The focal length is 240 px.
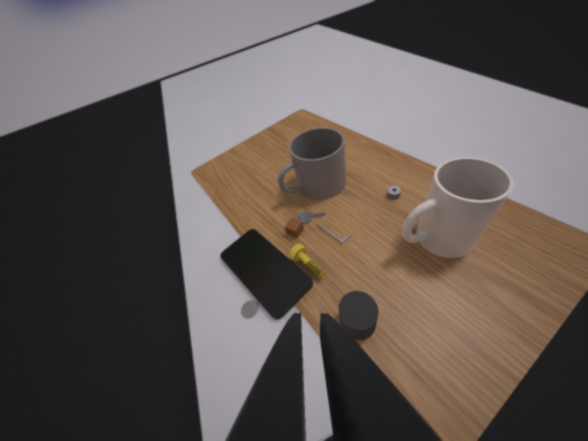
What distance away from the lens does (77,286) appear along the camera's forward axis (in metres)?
1.421

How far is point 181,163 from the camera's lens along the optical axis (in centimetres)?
58.8

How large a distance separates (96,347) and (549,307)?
158.5 cm

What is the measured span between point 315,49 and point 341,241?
2.882ft

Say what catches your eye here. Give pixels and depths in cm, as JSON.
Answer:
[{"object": "hex key", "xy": [333, 235], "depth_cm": 36.3}, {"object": "coin", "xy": [249, 309], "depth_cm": 31.9}, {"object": "cylinder", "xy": [358, 314], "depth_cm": 25.1}, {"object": "phone", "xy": [266, 273], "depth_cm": 33.9}, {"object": "mug", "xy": [456, 213], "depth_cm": 25.4}, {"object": "bolt", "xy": [300, 254], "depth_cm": 33.7}]

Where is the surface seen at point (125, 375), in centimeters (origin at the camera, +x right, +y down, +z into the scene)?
(-72.5, 66.5, 104.9)

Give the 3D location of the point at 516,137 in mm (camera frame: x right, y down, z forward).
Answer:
(387, -145, 424)

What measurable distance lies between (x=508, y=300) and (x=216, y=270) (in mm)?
368

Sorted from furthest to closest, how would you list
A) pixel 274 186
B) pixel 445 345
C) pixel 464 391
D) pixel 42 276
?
1. pixel 42 276
2. pixel 274 186
3. pixel 445 345
4. pixel 464 391

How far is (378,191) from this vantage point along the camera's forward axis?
405 millimetres

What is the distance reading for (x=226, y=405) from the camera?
259mm

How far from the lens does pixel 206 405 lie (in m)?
0.263

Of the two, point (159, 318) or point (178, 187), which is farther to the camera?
point (159, 318)

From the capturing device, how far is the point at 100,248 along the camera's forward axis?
158.6 cm

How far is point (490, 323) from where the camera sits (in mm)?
258

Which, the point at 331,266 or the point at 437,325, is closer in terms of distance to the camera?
the point at 437,325

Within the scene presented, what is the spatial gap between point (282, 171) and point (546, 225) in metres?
0.357

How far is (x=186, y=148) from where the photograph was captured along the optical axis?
0.629 meters
